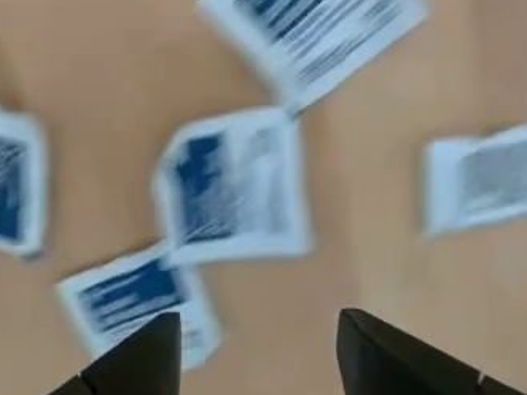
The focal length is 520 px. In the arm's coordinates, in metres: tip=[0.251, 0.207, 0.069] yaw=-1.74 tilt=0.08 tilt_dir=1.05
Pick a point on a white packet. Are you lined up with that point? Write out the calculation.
White packet: at (228, 182)
Where the gripper would land: (255, 230)
Offset right in the image ≈ -0.009 m
Offset up in the image ≈ 0.017 m
Image right, in the arm's axes = (cos(yaw), sin(yaw)) = (cos(-1.74), sin(-1.74)) = (-0.168, -0.986)
Image up, in the arm's axes = (-sin(yaw), cos(yaw)) = (0.986, -0.168)
Move = offset right * image right + offset up * image up = -0.009 * (-0.168, -0.986) + 0.017 * (0.986, -0.168) = (0.018, 0.006) m
Goal = tip + move = (0.251, 0.207) + (0.018, 0.006) = (0.269, 0.213) m
Distance to move = sqrt(0.018^2 + 0.006^2) = 0.019 m
Lined up (within 0.02 m)? 0.019 < 0.02, so yes
